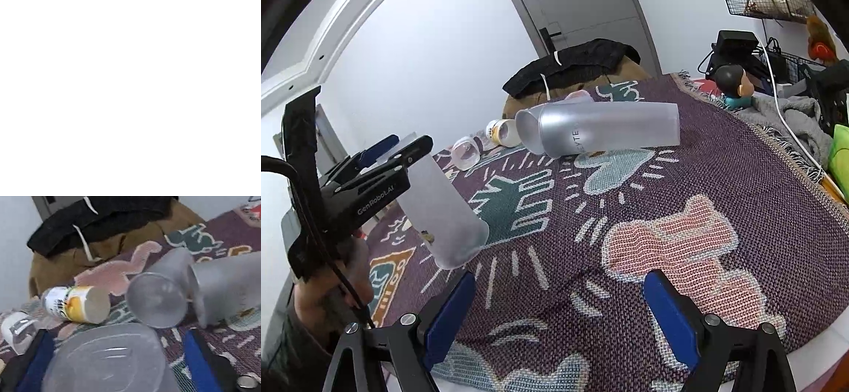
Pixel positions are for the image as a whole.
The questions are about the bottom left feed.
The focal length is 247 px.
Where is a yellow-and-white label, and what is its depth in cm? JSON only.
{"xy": [75, 304], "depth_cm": 39.6}
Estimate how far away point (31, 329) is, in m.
0.37
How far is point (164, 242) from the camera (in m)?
0.55
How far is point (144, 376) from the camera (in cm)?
9.3
